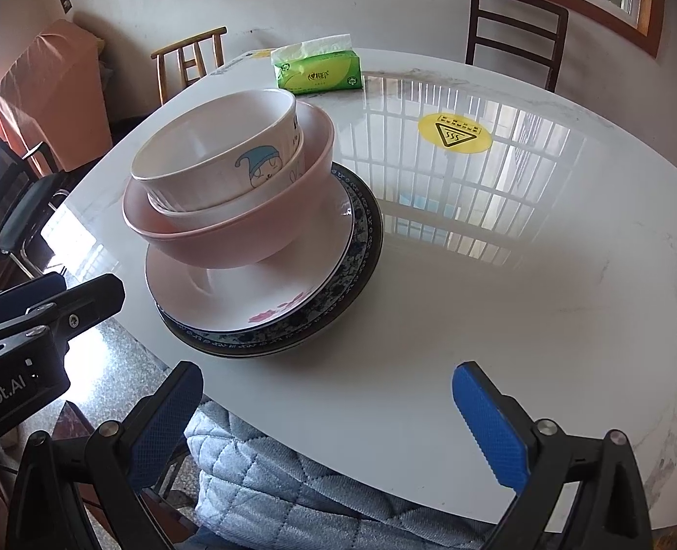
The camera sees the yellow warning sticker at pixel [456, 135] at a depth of 13.0 inches.
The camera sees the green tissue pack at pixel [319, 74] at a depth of 15.1 inches.
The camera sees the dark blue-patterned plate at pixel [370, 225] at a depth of 8.9 inches.
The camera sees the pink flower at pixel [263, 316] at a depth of 7.5 inches.
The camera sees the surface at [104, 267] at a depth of 10.7 inches.
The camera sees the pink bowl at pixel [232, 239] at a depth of 5.8 inches.
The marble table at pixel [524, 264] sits 8.9 inches from the camera.
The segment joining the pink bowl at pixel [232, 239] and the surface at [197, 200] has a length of 1.2 inches.
